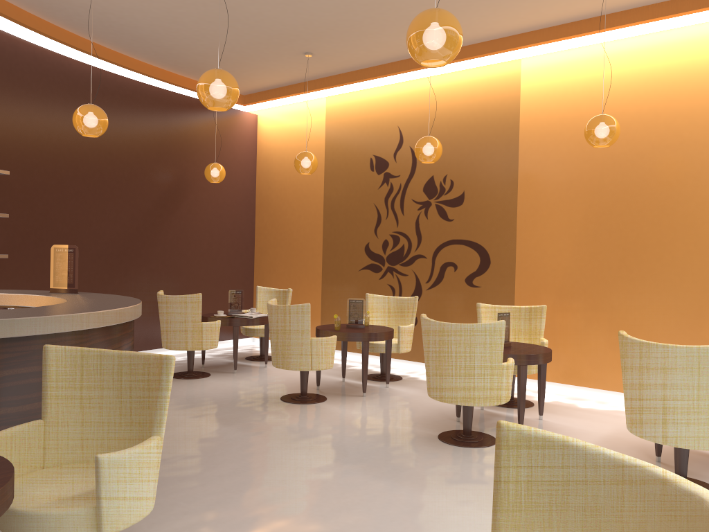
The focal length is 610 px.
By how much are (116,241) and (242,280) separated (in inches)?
93.8

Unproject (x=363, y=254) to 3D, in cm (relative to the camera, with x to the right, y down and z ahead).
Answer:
(12, -16, 876)

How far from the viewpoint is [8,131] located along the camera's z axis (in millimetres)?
6667

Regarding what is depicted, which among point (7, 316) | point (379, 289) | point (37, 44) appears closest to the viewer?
point (7, 316)

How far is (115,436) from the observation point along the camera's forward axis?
2.93 meters

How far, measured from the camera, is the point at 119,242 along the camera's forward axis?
8159mm

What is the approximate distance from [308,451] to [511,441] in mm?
3179

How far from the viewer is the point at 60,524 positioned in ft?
7.72

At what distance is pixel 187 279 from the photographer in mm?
9167

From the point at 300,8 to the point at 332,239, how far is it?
3629 millimetres

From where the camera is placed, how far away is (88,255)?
7.74 m

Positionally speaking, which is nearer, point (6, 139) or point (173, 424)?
point (173, 424)

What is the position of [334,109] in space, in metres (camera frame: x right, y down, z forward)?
(-0.29, -2.32, 9.12)

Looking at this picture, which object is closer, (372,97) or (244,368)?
(244,368)

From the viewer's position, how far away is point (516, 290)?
7.30 metres

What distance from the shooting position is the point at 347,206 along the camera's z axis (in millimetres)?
8957

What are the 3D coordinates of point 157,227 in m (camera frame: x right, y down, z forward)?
(-2.79, -0.54, 8.70)

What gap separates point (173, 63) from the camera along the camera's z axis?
26.9 ft

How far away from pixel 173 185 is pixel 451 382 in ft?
18.8

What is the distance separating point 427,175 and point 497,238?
51.9 inches

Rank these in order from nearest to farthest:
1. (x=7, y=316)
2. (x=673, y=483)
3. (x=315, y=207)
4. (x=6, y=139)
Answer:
(x=673, y=483) < (x=7, y=316) < (x=6, y=139) < (x=315, y=207)

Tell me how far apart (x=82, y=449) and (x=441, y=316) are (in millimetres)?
5590

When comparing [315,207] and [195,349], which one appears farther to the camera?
[315,207]
